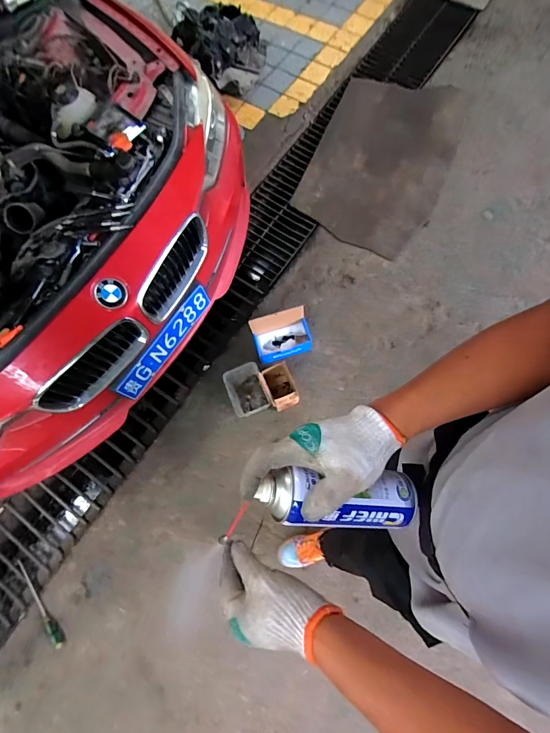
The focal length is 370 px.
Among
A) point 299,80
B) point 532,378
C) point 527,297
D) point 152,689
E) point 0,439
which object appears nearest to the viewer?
point 532,378

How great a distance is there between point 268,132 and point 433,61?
0.882 metres

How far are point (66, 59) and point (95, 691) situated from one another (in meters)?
2.076

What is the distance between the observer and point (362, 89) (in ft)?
5.792

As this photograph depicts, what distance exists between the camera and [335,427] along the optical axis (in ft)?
1.285

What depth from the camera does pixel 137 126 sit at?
1061 mm

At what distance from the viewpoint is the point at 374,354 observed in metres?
1.548

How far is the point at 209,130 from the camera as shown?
1179 millimetres

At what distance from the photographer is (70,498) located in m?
1.628

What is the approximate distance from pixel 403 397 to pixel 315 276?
1.330m

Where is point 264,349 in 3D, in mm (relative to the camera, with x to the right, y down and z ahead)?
(-46, -73, 1555)

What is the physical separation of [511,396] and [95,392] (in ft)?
3.426

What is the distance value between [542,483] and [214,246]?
4.173ft

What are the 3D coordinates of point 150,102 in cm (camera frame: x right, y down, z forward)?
(-37.2, -78.8, 110.4)

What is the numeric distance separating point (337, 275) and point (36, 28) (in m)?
1.264

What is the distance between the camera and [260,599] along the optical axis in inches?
15.69

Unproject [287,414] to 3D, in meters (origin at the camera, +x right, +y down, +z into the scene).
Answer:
(0.053, 0.201, 1.539)

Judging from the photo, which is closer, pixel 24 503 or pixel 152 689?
pixel 152 689

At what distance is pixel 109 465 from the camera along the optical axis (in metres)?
1.547

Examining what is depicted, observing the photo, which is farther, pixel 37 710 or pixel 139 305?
pixel 37 710

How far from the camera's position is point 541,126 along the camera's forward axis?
5.280 ft

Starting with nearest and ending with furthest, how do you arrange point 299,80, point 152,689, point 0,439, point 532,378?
point 532,378 → point 0,439 → point 152,689 → point 299,80
